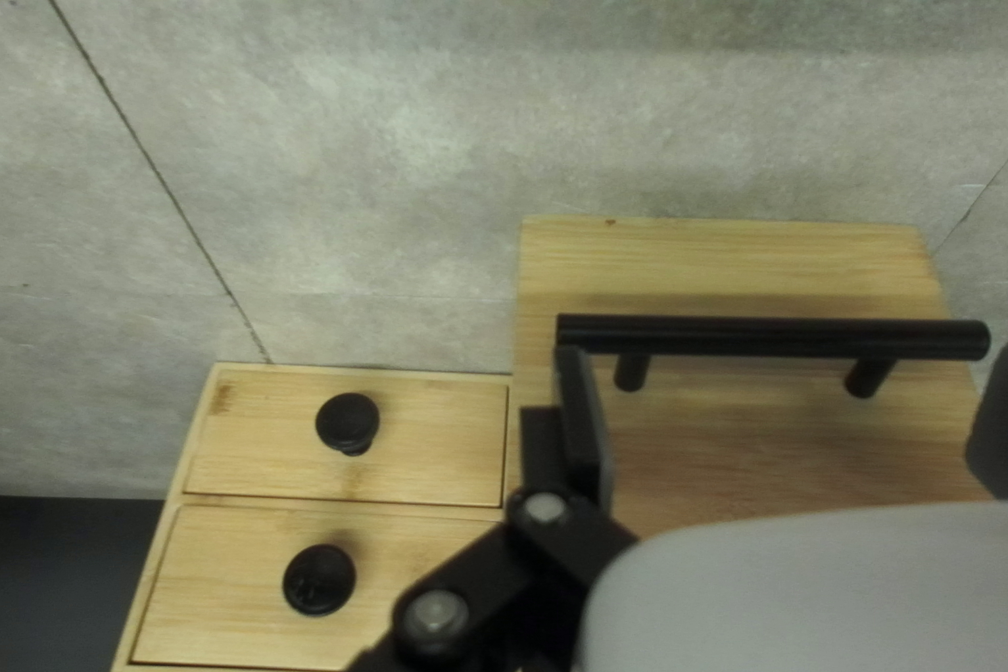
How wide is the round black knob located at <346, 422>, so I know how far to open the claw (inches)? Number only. 1.2
